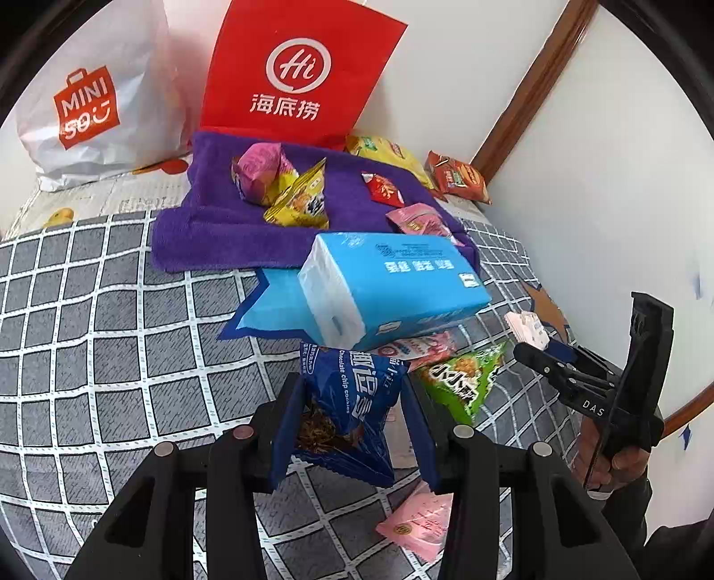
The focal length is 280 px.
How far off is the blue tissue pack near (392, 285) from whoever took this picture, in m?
0.190m.
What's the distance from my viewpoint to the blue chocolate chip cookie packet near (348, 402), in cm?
10.3cm.
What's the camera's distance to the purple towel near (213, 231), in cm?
18.4cm.
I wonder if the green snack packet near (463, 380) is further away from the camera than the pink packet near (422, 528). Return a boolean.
True
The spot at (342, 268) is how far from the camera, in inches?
7.2in.
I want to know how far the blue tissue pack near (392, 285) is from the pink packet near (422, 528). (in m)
0.170m.
